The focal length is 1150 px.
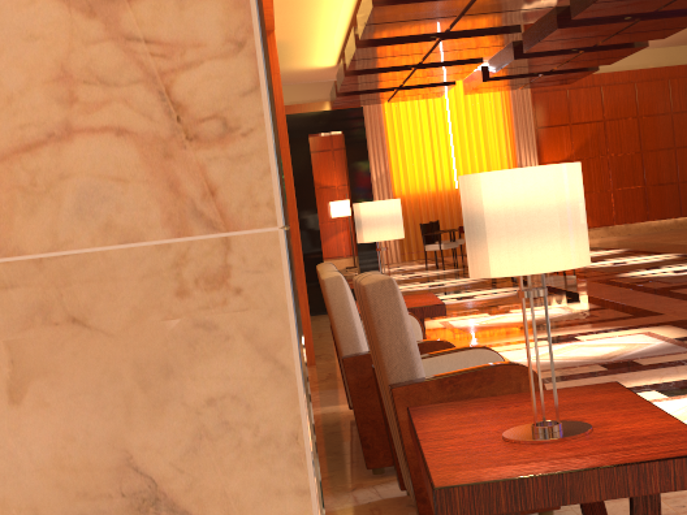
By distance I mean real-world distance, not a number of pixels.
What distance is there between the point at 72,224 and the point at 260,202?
25 cm

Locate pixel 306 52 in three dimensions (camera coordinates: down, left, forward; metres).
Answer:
(-3.69, 0.66, 21.04)

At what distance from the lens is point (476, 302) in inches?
532

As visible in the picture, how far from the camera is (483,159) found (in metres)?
26.0

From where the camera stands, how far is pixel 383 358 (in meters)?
4.18

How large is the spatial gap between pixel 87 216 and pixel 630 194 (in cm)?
2564

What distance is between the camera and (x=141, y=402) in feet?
5.15

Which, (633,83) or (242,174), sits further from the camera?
(633,83)

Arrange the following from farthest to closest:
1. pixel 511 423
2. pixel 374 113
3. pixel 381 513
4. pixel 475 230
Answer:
pixel 374 113 → pixel 381 513 → pixel 511 423 → pixel 475 230

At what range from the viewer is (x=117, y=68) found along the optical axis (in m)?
1.56

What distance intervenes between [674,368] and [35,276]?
616 centimetres

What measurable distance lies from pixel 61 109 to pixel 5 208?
149 mm

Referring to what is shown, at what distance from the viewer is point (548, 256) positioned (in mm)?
2976

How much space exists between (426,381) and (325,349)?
256 inches

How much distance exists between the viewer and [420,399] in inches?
161

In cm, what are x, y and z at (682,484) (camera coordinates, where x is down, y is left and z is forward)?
(55, -81, 271)

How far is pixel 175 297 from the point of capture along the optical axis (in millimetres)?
1569

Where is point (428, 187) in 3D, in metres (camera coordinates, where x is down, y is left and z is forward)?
(-1.56, -1.92, 25.87)

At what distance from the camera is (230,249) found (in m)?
1.57

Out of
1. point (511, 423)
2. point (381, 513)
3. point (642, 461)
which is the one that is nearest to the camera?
point (642, 461)

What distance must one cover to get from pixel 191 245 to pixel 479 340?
8435 mm

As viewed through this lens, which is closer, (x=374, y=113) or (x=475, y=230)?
(x=475, y=230)

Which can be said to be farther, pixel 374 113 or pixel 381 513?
pixel 374 113
